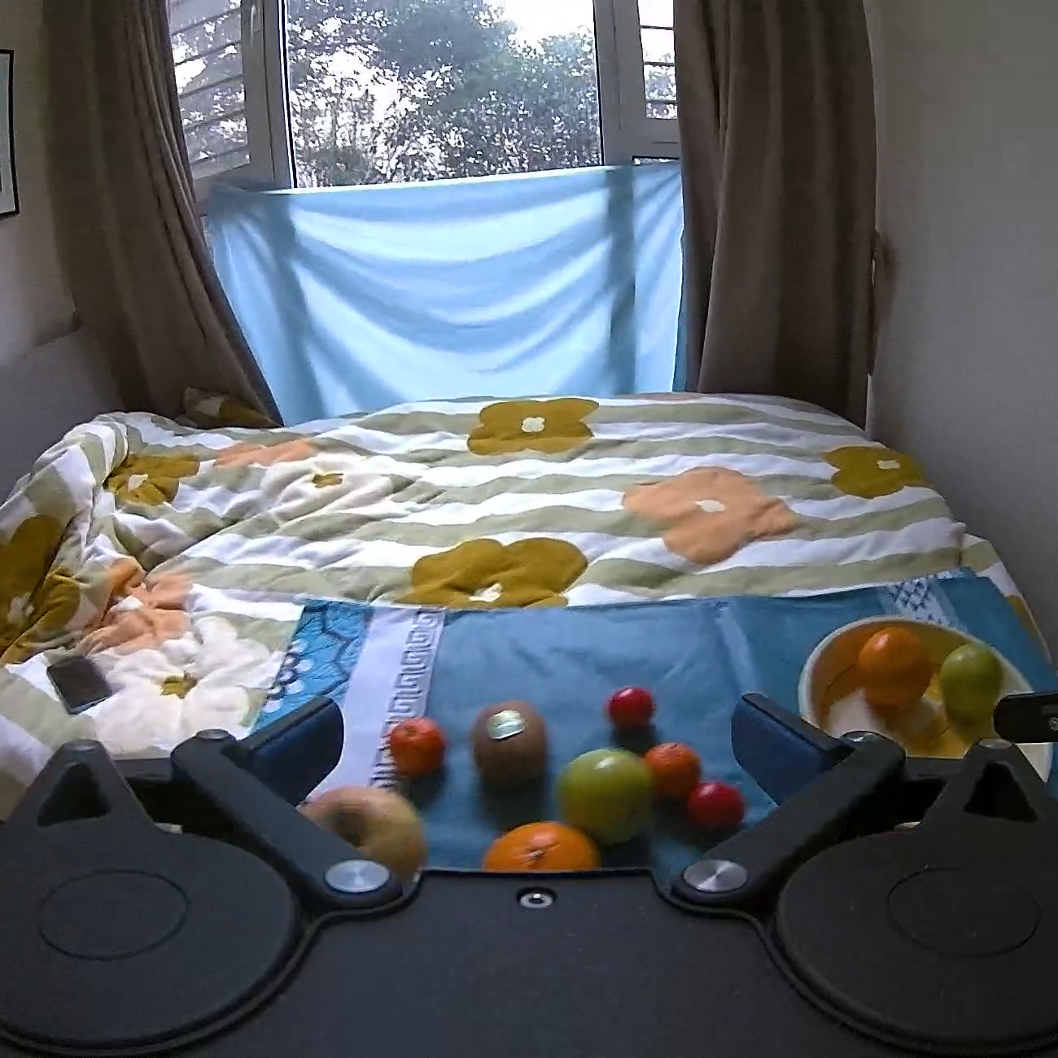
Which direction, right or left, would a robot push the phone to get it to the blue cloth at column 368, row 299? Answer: Right.
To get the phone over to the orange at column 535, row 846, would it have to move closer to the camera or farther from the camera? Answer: Closer.
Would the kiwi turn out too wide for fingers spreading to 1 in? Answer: Yes.
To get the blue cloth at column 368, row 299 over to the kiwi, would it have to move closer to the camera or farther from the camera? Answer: Closer.
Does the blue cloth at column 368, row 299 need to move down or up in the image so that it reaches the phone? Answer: Down.
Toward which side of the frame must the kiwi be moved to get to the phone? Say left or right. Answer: Left.
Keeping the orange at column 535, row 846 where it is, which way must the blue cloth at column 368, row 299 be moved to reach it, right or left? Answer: Right.
